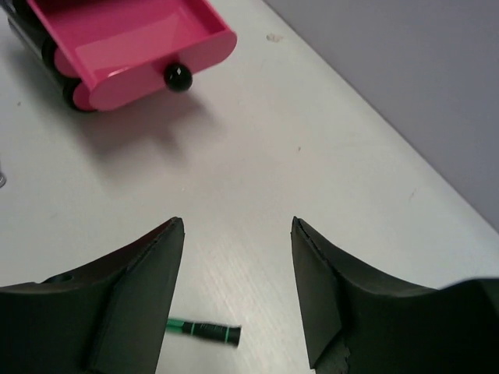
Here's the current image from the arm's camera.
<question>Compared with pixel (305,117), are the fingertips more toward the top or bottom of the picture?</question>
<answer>The fingertips are nearer the bottom of the picture than pixel (305,117).</answer>
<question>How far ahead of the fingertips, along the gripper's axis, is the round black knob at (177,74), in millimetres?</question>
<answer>About 213 millimetres.</answer>
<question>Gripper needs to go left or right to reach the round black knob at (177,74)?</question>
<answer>The answer is left.</answer>
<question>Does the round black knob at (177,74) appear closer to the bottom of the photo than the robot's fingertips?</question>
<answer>No.</answer>
